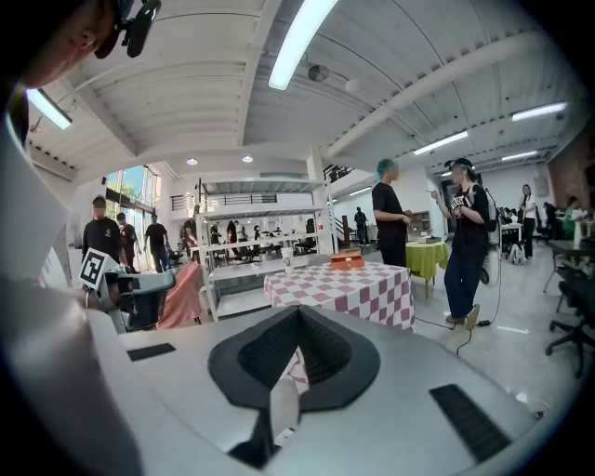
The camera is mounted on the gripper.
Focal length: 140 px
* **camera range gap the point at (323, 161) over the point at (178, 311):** 2.03 metres
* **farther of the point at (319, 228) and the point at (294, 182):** the point at (319, 228)
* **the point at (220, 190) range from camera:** 1.98 metres
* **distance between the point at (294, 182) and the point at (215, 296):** 2.22 metres
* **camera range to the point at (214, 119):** 1.62 metres
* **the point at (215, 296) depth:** 1.95 metres
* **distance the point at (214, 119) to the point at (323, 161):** 2.46 metres
